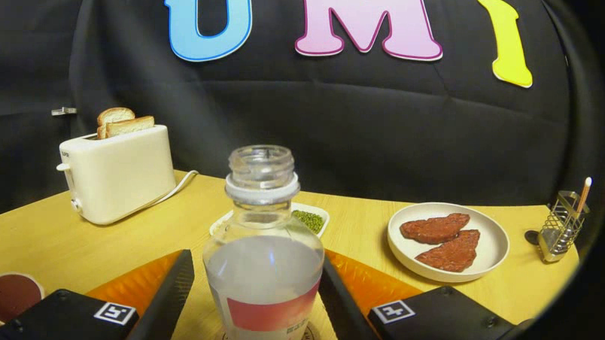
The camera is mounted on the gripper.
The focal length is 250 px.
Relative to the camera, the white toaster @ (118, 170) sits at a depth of 32 centimeters.
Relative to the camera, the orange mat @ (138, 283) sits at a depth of 9 centimeters.
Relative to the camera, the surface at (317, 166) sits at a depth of 58 centimeters.
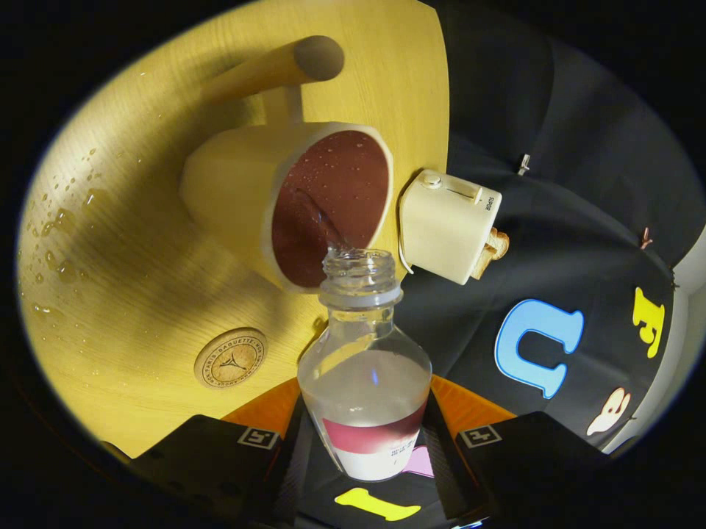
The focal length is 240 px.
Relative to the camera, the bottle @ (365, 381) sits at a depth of 9 centimeters.
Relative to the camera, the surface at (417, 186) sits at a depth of 37 centimeters.
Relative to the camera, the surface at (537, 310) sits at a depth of 54 centimeters.
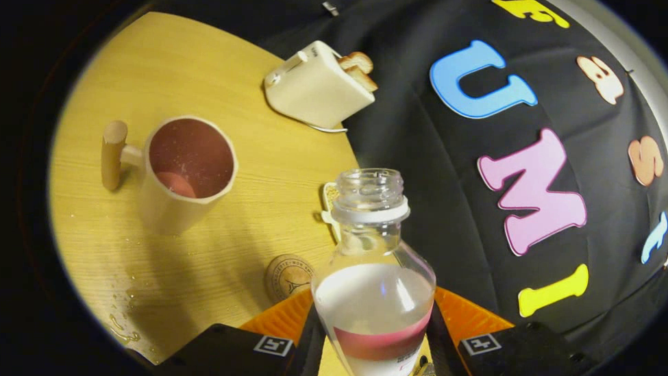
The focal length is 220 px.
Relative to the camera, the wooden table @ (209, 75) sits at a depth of 32 centimeters.
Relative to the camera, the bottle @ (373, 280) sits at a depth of 9 centimeters.
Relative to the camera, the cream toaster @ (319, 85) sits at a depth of 37 centimeters.
